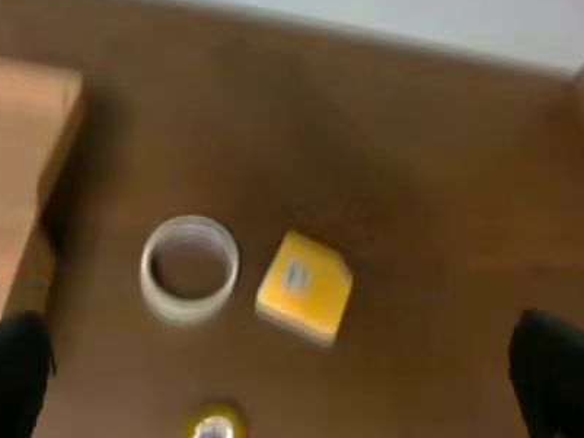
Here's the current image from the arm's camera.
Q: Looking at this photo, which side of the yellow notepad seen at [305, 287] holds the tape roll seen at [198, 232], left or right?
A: left
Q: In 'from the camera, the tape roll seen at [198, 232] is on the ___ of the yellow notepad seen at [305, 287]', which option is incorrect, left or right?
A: right
